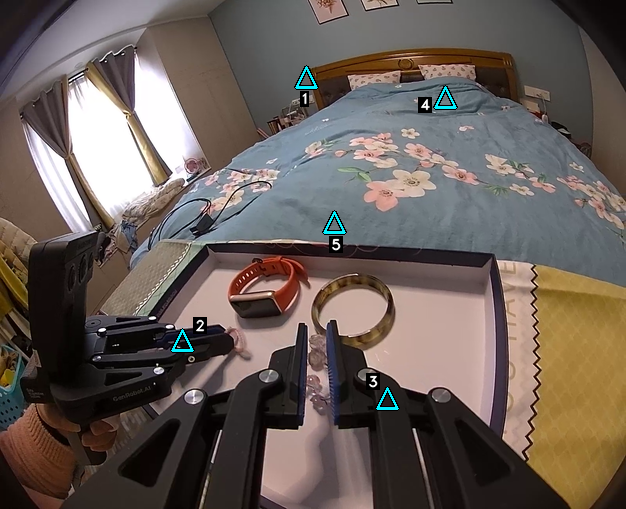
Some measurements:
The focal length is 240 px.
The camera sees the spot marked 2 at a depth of 15 cm.
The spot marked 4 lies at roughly 102 cm from the camera.
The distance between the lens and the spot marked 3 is 7 cm.
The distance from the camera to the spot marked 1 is 178 cm.
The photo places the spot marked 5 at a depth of 40 cm.
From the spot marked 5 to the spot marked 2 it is 31 cm.
